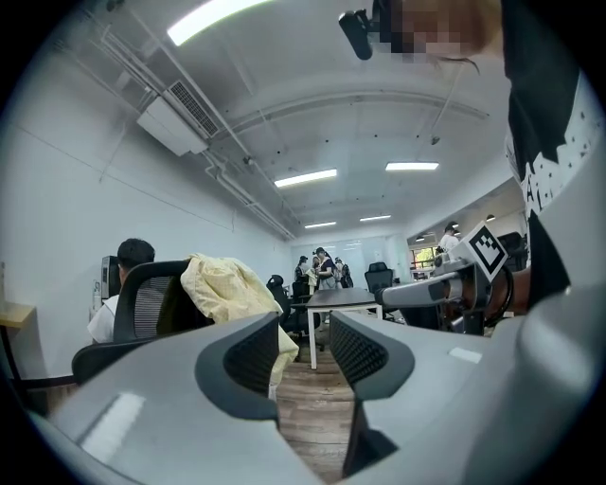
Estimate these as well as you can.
**Question:** the depth at the spot at (364, 158)? Round it. Reply in plain English.
**Answer:** I'd estimate 3.1 m.

**Question:** Estimate the camera's range to the spot at (271, 147). Round it. Reply in plain English.
**Answer:** Estimated at 2.7 m.

**Question:** The spot at (271, 147) and the spot at (364, 158): distance? Round it. Reply in plain English.
**Answer:** Straight line: 2.3 m.

**Question:** I need the actual distance from the spot at (290, 126) to the spot at (371, 133), not the on-screen one. Round it. Reply in plain English.
**Answer:** Estimated: 1.7 m.

**Question:** The spot at (258, 270) vs the spot at (371, 133): is the first one farther from the camera?
**Answer:** yes

**Question:** At what distance from the camera does the spot at (290, 126) appear? Round it. Reply in plain English.
**Answer:** It's about 2.2 m away.

